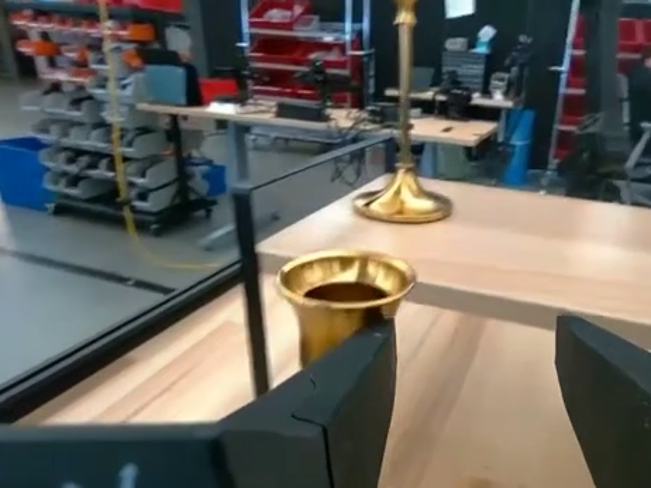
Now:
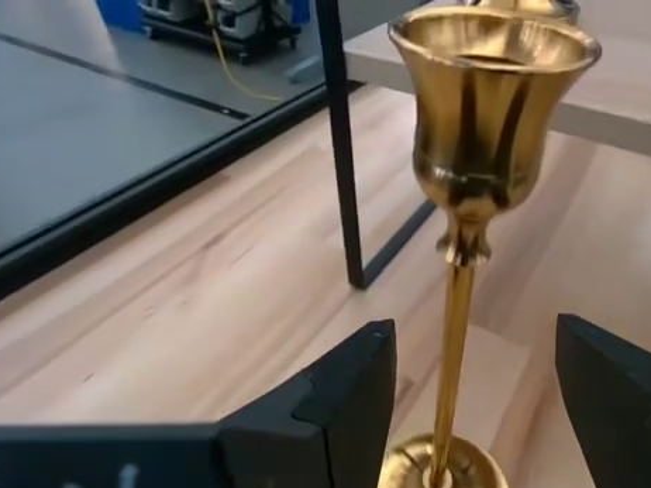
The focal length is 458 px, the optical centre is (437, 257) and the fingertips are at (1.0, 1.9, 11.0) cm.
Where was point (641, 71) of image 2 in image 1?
[511, 256]
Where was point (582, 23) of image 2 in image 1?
[458, 214]
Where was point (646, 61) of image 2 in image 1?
[514, 248]
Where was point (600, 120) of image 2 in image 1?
[482, 300]
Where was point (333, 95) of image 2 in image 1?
[245, 277]
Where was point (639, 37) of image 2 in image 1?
[509, 227]
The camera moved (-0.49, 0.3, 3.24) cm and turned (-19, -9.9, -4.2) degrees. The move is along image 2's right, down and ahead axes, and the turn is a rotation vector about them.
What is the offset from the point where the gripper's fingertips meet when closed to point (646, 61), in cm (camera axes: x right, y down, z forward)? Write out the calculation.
In image 1: (514, 248)
Lens distortion: small
Corrected for the turn = (514, 248) rotated by (19, 9.9, 4.2) degrees = (614, 94)
Parallax in y = 94 - 61 = 33 px
Pixels from centre = 94 - 257 = -163 px
Depth = (focal length * move down - pixels from centre * move ahead) / parallax = (458 * 0.3 - (-163) * 3.24) / 33 = (137.4 - (-528.12)) / 33 = 665.52 / 33 = 20.2 cm
Right of the camera ~ 9.3 cm
Down from the camera ~ -8.8 cm
Offset = (right, down, depth) - fingertips = (9.3, -8.8, 20.2) - (1.0, 1.9, 11.0) = (8.3, -10.7, 9.2) cm
If I closed now, would that point be between the fingertips? no
